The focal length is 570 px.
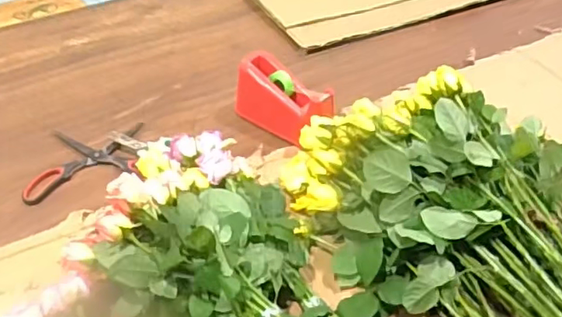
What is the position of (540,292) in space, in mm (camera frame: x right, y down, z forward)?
(323, 167, 708)

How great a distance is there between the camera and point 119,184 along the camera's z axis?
69.3cm

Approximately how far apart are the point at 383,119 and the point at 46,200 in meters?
0.541

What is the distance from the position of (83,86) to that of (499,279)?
33.72 inches

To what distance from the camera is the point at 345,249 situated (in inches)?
31.40

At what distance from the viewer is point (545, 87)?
122.9 cm

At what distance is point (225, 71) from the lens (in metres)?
1.202

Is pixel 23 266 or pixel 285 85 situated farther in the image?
pixel 285 85

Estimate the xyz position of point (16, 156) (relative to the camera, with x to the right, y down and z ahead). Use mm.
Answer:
(-451, -3, 970)

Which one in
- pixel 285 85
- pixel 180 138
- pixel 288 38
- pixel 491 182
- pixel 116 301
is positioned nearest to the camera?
pixel 116 301

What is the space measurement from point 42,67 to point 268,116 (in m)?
0.538

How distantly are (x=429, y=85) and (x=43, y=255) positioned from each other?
631 millimetres

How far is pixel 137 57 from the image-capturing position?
4.142 feet

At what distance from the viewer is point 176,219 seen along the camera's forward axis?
0.731 metres

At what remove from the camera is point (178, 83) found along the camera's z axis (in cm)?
117.1

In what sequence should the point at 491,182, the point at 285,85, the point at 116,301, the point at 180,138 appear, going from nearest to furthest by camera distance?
the point at 116,301 < the point at 491,182 < the point at 180,138 < the point at 285,85

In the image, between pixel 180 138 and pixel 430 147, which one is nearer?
pixel 430 147

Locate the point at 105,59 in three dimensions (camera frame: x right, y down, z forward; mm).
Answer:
(-386, -219, 1255)

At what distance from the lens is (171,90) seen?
114.7cm

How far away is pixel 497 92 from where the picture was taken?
123.4 cm

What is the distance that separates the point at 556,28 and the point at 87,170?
1.161m

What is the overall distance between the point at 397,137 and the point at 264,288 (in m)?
0.313

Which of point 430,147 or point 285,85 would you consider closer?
point 430,147
